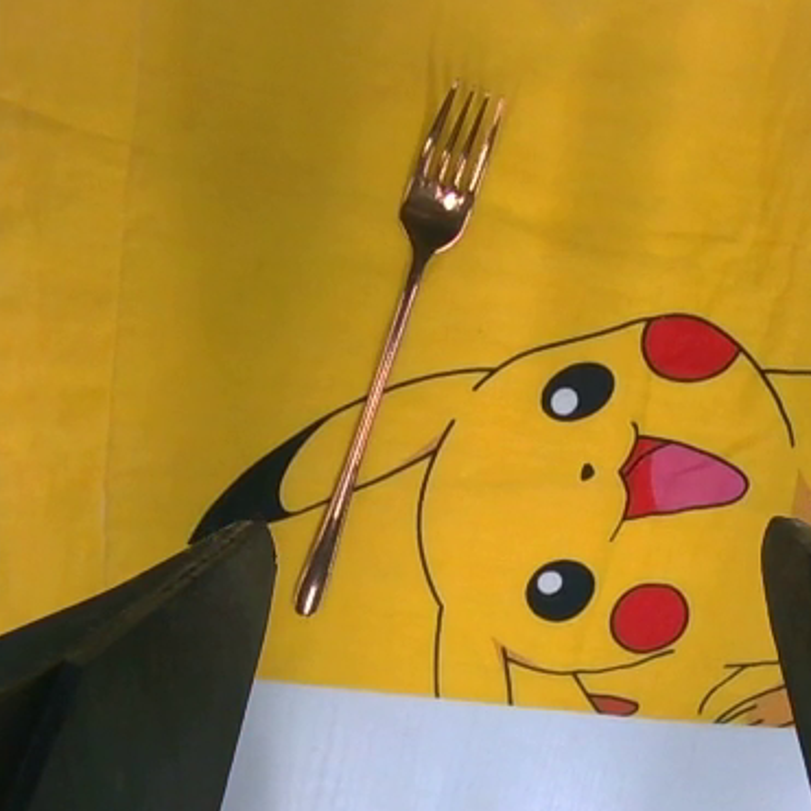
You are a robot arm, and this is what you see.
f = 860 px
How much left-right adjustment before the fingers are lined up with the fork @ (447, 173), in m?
0.025 m to the left.
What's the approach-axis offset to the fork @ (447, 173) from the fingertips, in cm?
17.9 cm.
